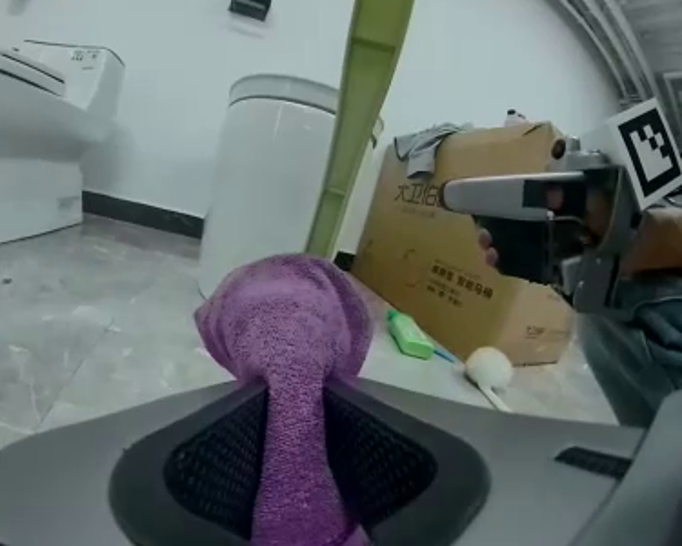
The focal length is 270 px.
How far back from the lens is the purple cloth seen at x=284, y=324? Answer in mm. Approx. 111 millimetres.
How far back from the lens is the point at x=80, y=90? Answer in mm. Approx. 478 millimetres.
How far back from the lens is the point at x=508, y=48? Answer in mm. Approx. 1333 millimetres.
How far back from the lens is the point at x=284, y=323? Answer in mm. Approx. 112 millimetres.
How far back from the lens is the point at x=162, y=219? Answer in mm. Approx. 980 millimetres.
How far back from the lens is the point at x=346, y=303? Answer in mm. Approx. 140 millimetres.
